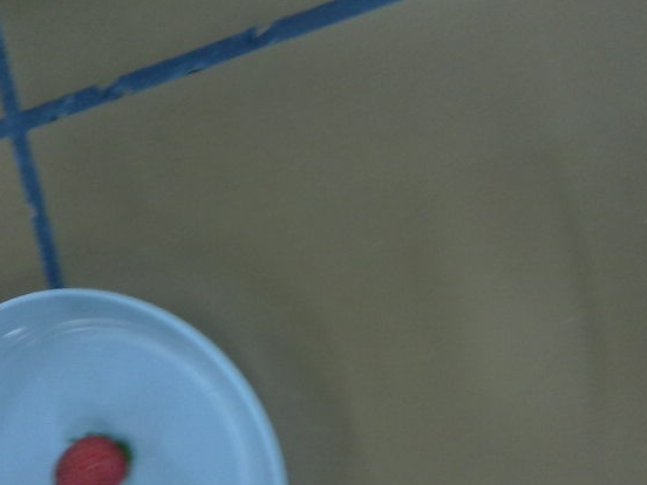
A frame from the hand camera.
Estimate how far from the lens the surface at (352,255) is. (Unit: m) Roughly 0.246 meters.
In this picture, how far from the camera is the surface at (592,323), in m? Roughly 0.232 meters.
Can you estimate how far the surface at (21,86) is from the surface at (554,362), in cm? Roughly 28.2 centimeters.
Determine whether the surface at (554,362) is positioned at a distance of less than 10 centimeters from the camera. Nope.
